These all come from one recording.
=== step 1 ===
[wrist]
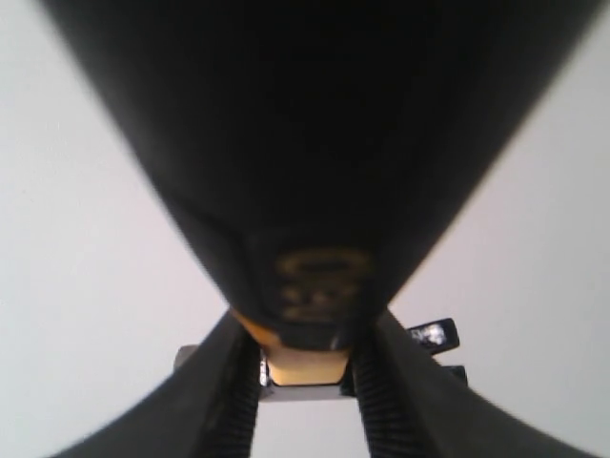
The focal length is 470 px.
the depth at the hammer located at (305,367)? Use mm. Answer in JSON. {"estimate_mm": 102}
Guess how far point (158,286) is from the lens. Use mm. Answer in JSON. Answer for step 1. {"estimate_mm": 423}
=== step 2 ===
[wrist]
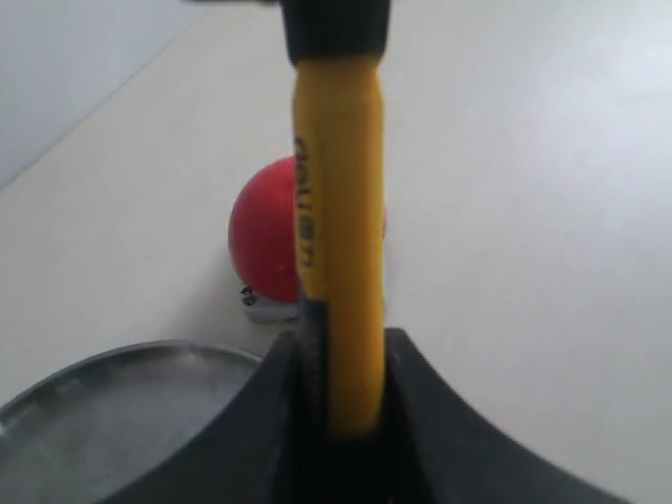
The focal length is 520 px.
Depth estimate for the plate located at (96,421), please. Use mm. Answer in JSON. {"estimate_mm": 282}
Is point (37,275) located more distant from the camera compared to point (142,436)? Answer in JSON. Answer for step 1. {"estimate": true}
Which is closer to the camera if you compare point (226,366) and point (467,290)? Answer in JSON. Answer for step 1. {"estimate": "point (226,366)"}
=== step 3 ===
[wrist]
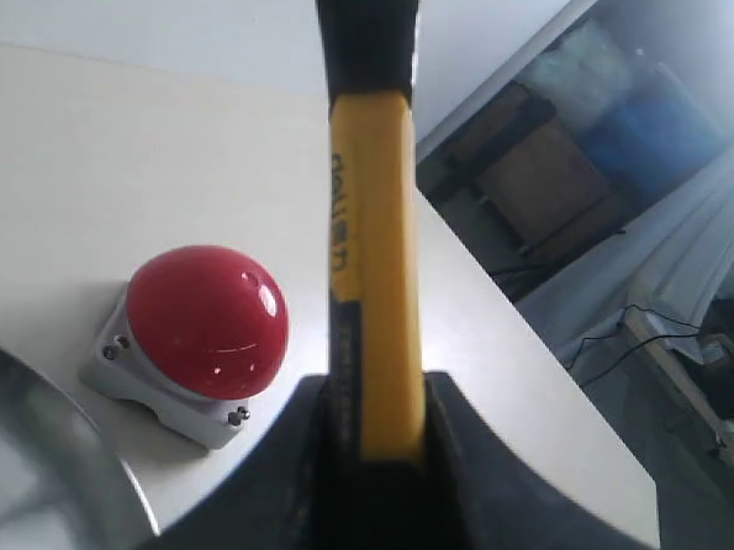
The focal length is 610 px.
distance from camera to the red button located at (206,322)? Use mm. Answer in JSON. {"estimate_mm": 286}
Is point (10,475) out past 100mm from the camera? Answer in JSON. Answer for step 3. {"estimate": true}
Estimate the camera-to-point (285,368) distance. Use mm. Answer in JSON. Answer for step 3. {"estimate_mm": 409}
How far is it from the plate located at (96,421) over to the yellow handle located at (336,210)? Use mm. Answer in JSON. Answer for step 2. {"estimate_mm": 267}
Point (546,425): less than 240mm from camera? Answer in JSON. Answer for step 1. {"estimate": false}
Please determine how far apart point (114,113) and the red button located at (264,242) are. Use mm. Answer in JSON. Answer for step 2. {"estimate_mm": 252}
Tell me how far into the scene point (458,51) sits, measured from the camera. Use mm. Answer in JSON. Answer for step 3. {"estimate_mm": 1153}
